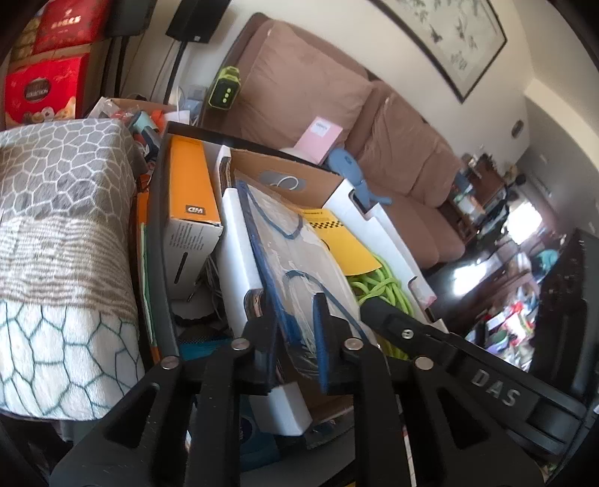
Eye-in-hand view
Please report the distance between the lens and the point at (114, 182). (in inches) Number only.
8.0

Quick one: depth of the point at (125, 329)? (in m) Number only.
0.140

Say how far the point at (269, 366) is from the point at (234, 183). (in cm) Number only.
17.5

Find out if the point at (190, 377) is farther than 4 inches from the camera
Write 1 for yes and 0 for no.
0

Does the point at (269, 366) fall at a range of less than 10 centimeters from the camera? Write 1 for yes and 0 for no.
1

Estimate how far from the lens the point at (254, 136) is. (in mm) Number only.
731

